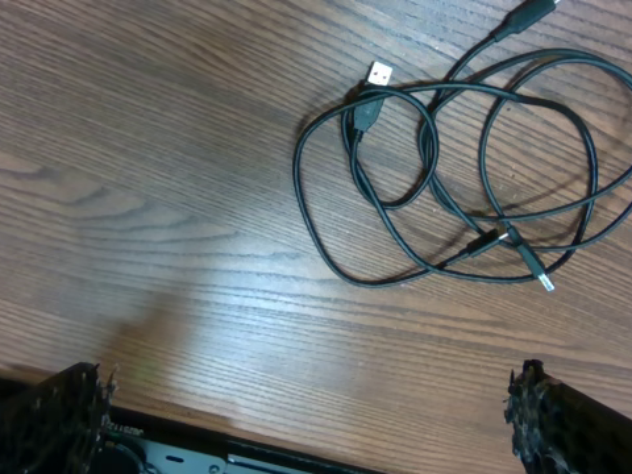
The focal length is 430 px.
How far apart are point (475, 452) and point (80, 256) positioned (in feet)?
1.307

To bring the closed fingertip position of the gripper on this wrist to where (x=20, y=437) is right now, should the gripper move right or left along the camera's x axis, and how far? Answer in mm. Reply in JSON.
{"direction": "left", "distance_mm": 48}

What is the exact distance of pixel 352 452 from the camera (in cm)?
41.4

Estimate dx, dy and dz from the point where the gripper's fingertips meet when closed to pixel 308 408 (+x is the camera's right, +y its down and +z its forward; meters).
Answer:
(-0.005, 0.122, 0.291)

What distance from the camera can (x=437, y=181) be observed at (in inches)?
11.35

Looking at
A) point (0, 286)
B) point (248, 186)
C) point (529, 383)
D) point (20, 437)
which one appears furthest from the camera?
point (0, 286)

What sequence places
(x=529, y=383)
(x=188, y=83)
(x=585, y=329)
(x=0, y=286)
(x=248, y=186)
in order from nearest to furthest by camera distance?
(x=529, y=383), (x=188, y=83), (x=248, y=186), (x=0, y=286), (x=585, y=329)

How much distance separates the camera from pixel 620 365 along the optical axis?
37.2 centimetres

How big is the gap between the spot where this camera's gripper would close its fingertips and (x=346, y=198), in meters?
0.211

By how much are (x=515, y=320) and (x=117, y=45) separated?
0.346m

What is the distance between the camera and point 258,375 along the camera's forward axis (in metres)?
0.367

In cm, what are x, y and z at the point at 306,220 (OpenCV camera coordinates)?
(-0.7, -1.1, 30.0)

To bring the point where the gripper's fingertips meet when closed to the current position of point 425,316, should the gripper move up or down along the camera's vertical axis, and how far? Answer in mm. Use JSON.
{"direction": "down", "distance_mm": 30}

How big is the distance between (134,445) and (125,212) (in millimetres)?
208

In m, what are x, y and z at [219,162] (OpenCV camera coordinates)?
(-0.064, -0.049, 0.282)

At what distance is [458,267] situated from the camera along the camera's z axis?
0.325 meters

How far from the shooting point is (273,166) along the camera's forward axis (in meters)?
0.285

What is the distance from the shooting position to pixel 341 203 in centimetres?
29.8

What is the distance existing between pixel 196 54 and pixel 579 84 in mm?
237

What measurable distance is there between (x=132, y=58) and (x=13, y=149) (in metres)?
0.102

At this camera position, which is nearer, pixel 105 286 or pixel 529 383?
pixel 529 383

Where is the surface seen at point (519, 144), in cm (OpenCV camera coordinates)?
(13.4, -6.1, 28.2)

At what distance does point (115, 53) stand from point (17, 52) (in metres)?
0.057

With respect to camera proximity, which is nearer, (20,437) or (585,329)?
(20,437)

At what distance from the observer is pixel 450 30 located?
0.251 m

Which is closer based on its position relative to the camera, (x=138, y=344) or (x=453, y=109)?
(x=453, y=109)

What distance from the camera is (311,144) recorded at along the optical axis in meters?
0.279
